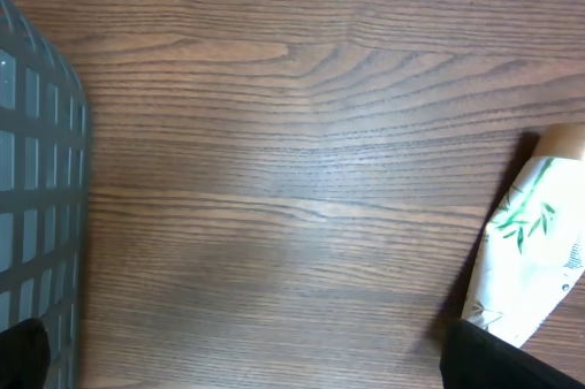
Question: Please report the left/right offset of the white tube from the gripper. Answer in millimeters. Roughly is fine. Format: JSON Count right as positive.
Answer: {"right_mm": 220}

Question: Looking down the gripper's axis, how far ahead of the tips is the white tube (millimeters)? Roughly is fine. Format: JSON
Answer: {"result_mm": 163}

